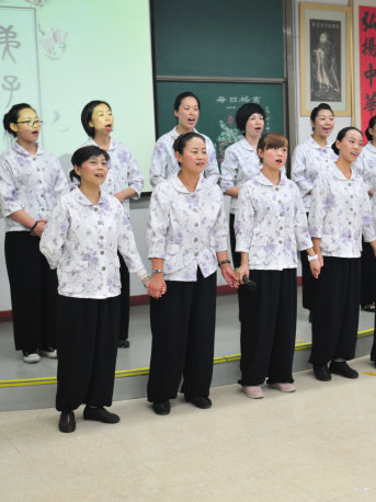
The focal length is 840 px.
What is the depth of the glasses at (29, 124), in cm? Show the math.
Endpoints: (14, 123), (41, 123)
Physical span ≈ 17.4 cm
Span in pixels = 41 - 14 = 27 px
Depth = focal length × physical span / span in pixels = 840 × 17.4 / 27 = 541.3 cm
